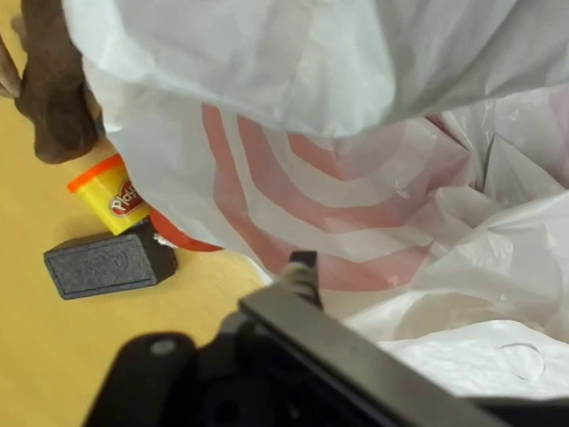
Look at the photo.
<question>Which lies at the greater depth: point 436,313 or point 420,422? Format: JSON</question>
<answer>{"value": "point 436,313"}</answer>
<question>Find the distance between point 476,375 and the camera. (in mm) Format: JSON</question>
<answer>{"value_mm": 282}</answer>
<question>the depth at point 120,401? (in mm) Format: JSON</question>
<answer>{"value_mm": 92}</answer>
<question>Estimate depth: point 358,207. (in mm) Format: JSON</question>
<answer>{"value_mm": 388}</answer>
